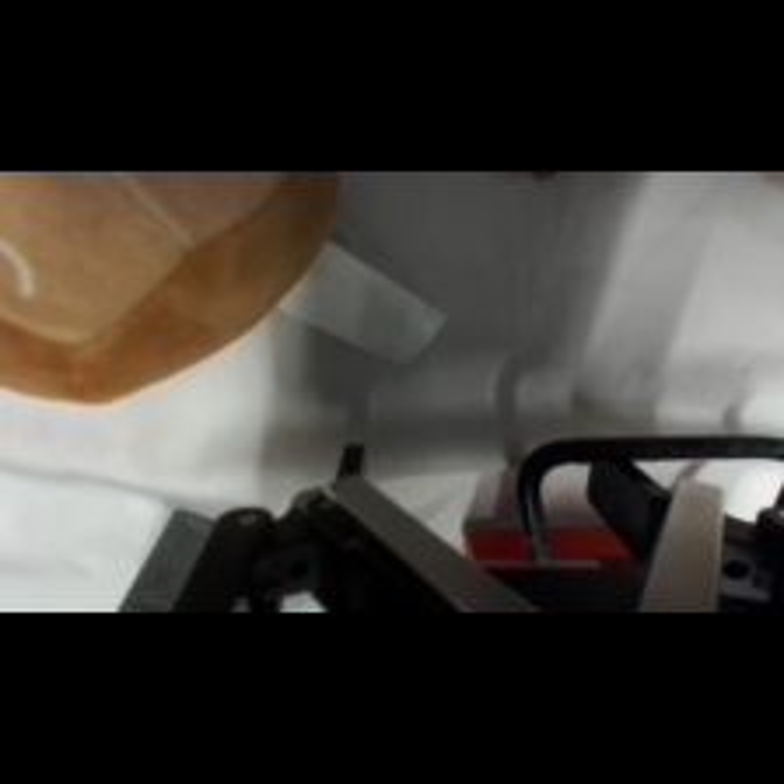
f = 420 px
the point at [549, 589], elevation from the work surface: 0.097 m
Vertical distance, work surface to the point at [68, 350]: 0.073 m
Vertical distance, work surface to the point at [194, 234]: 0.071 m
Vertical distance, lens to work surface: 0.155 m
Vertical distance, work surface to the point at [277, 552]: 0.079 m
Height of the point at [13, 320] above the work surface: 0.076 m
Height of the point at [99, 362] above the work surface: 0.071 m
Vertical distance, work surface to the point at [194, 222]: 0.071 m
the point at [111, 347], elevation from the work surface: 0.072 m
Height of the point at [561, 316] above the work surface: 0.000 m
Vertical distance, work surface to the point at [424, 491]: 0.000 m
